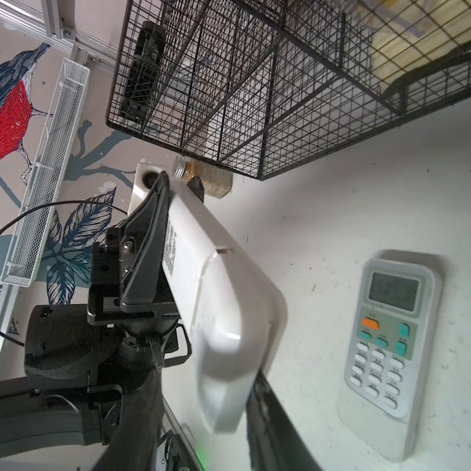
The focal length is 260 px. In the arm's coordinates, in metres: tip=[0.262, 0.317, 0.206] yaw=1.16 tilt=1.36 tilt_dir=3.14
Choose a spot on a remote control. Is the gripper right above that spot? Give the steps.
Remote control: at (401, 288)
Spot straight below the gripper: (468, 406)
Error right in the image ≈ 0.001 m
Error up in the image ≈ 0.072 m
Image right, in the arm's axes = (cos(yaw), sin(yaw)) = (cos(1.16), sin(1.16)) = (0.399, 0.917)
Image up, in the arm's axes = (-sin(yaw), cos(yaw)) = (-0.917, 0.399)
Move = error right · image right + error up · image up = 0.001 · (0.399, 0.917) + 0.072 · (-0.917, 0.399) = (-0.066, 0.030) m
Goal = tip + move = (0.262, 0.317) + (-0.066, 0.030) = (0.196, 0.347) m
Distance to move = √((-0.066)² + 0.030²) = 0.072 m
Lined up (within 0.02 m)? 0.072 ≥ 0.02, so no
